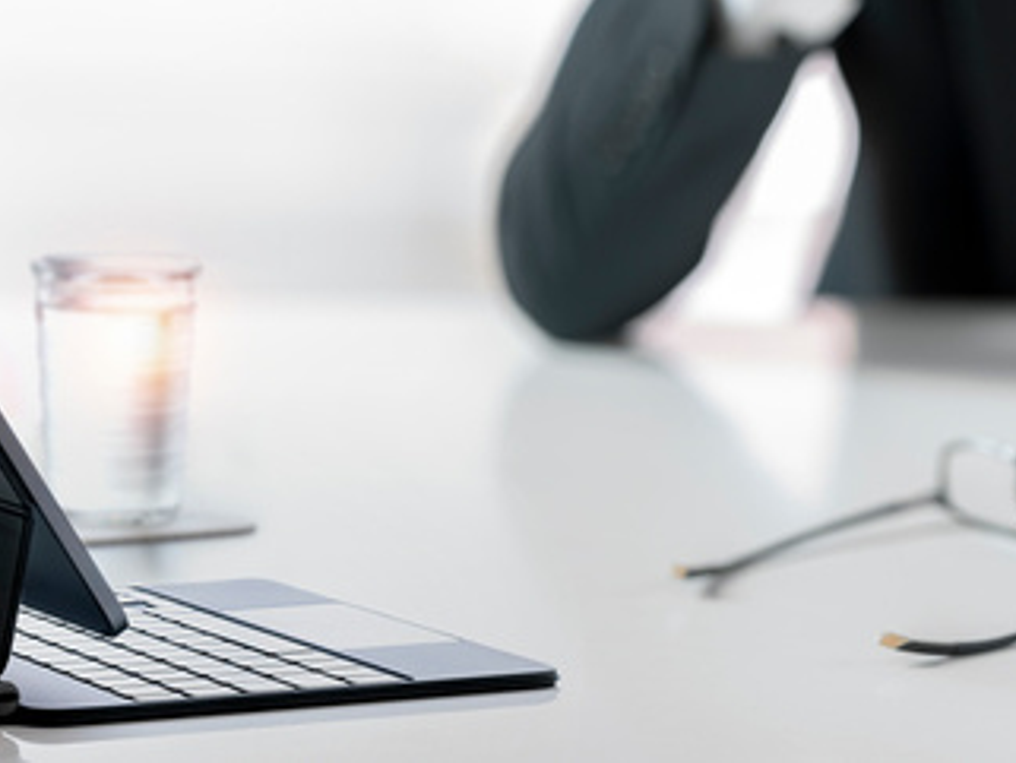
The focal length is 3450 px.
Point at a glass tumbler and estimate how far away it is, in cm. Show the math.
Position in the image: (115, 384)
Edges: (112, 258), (118, 523)
Size in pixels = sqrt((118 - 112)**2 + (523 - 258)**2) = 265 px
Real size ~ 9.6 cm
Distance = focal length * real size / size in pixels = 3450 * 9.6 / 265 = 125.0 cm
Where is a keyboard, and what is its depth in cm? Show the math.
Position in the image: (188, 656)
Edges: (17, 641), (406, 679)
Size in pixels = sqrt((406 - 17)**2 + (679 - 641)**2) = 391 px
Real size ~ 12.0 cm
Distance = focal length * real size / size in pixels = 3450 * 12.0 / 391 = 105.9 cm
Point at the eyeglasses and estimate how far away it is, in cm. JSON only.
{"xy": [1014, 514], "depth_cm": 128.0}
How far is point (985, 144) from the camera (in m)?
1.898
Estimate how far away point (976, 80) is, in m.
1.894
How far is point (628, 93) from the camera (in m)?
1.689
